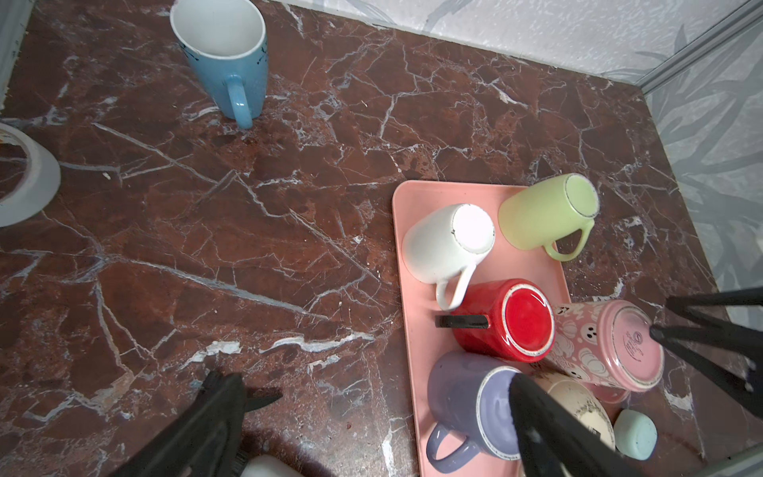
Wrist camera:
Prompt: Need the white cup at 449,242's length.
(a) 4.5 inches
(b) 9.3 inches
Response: (a) 4.5 inches

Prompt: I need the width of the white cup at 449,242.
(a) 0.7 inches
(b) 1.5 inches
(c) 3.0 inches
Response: (c) 3.0 inches

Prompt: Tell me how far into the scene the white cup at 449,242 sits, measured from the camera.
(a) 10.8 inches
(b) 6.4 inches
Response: (a) 10.8 inches

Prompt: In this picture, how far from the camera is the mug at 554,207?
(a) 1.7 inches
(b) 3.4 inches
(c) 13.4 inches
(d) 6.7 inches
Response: (c) 13.4 inches

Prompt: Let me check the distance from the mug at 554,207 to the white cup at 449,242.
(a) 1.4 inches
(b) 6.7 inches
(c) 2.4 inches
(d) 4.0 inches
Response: (b) 6.7 inches

